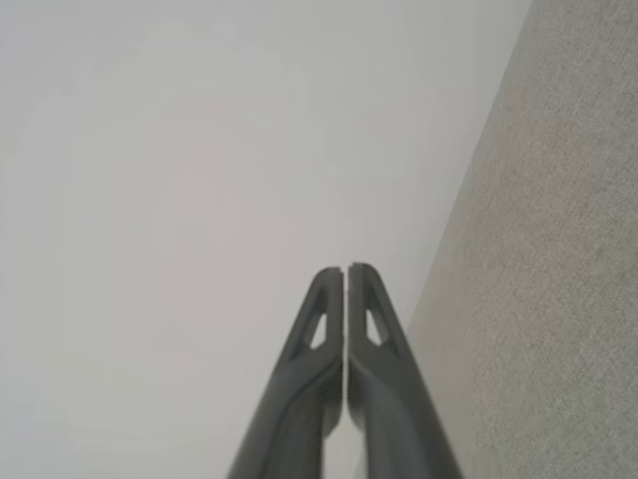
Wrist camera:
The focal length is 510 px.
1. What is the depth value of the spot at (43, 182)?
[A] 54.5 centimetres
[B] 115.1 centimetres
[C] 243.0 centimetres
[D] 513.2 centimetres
A
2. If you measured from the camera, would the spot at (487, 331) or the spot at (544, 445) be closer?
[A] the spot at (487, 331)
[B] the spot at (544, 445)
B
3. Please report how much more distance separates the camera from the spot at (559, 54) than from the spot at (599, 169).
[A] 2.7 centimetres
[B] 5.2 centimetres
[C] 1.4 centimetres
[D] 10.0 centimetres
B
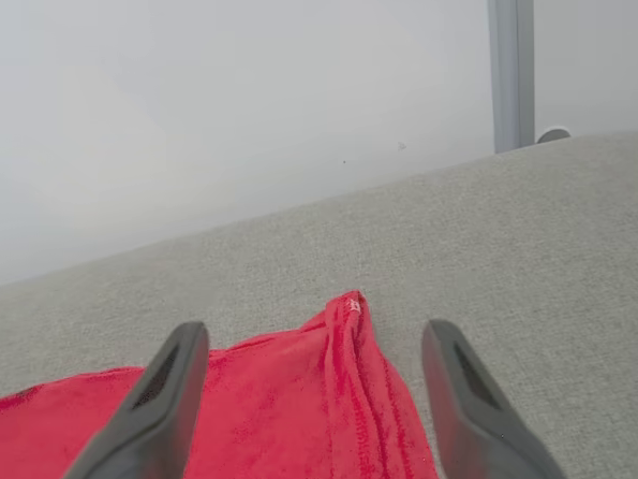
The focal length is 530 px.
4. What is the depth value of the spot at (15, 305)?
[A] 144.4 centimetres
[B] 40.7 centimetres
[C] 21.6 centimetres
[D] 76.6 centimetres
B
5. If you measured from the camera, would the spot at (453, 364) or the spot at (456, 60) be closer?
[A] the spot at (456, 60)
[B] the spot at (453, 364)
B
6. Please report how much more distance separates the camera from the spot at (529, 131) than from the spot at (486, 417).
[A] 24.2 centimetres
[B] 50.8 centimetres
B
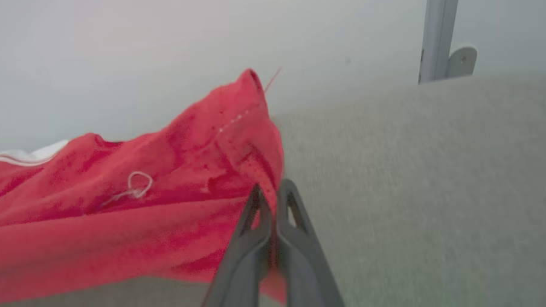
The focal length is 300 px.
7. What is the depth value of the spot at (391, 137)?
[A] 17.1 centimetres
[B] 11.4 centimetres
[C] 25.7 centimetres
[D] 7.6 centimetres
C
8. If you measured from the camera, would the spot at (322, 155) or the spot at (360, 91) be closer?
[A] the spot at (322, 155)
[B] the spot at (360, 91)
A
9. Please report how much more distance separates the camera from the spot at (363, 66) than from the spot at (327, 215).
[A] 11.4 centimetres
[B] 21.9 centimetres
B
